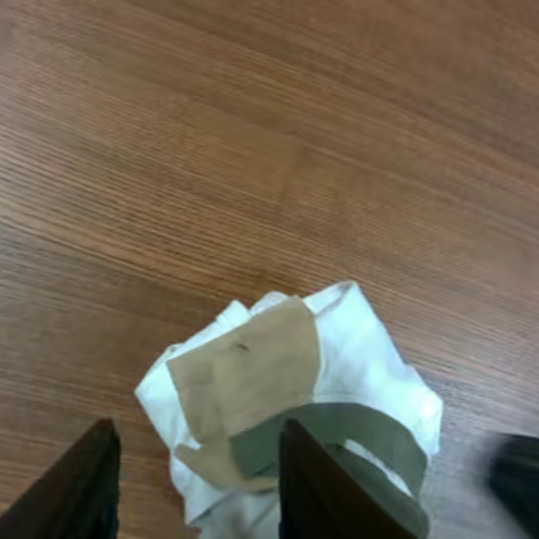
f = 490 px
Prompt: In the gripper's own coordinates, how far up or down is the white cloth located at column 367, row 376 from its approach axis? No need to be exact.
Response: Go 0.07 metres down.

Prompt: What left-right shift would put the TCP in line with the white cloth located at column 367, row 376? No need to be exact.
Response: It's 0.08 metres right.

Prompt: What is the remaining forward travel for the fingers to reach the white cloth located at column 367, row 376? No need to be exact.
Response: About 0.11 metres, forward only.

